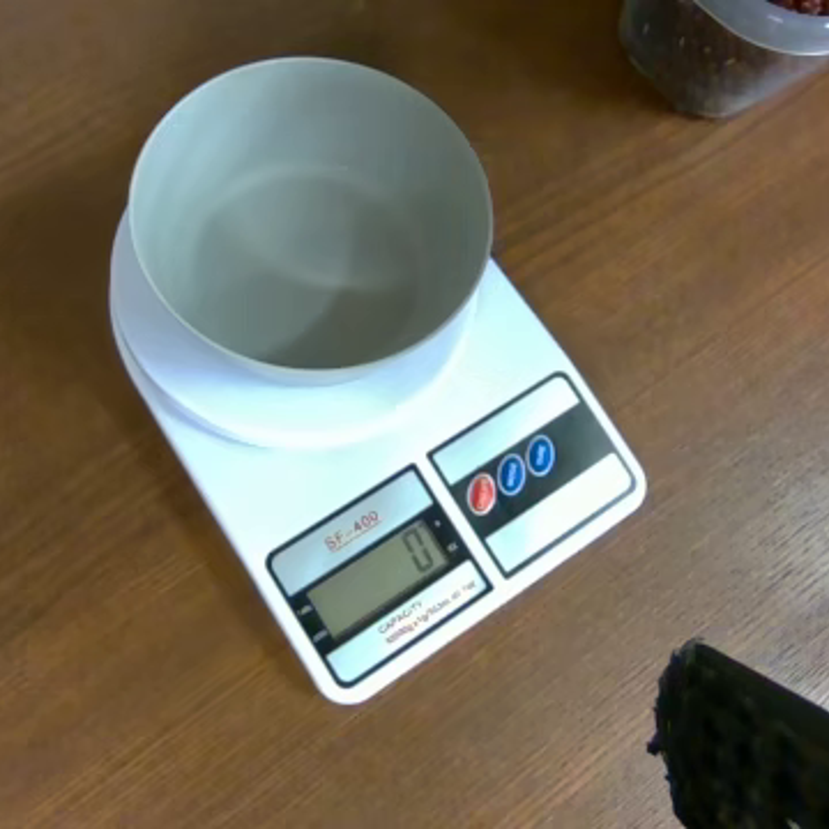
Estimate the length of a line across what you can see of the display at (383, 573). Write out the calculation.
Physical span ≈ 5.1 cm
Endpoints: (319, 617), (434, 540)
Span in pixels = √((434 − 319)² + (617 − 540)²) = 138 px
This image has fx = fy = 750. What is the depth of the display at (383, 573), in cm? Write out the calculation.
Depth = focal length × physical span ÷ span in pixels = 750 × 5.1 ÷ 138 = 27.7 cm
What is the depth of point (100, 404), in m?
0.309
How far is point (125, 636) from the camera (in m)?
0.282
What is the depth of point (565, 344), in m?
0.330
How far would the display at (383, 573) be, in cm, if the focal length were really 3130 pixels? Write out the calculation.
Depth = focal length × physical span ÷ span in pixels = 3130 × 5.1 ÷ 138 = 115.7 cm
